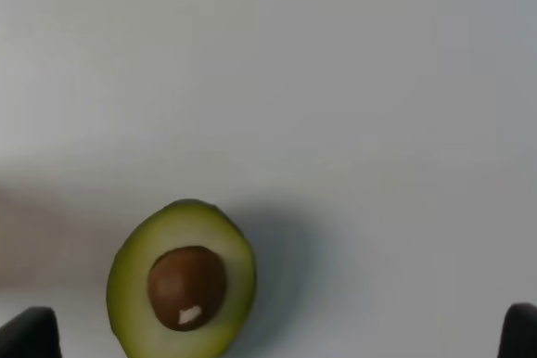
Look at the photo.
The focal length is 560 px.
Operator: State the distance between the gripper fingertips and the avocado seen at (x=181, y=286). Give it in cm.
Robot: 12 centimeters in a straight line.
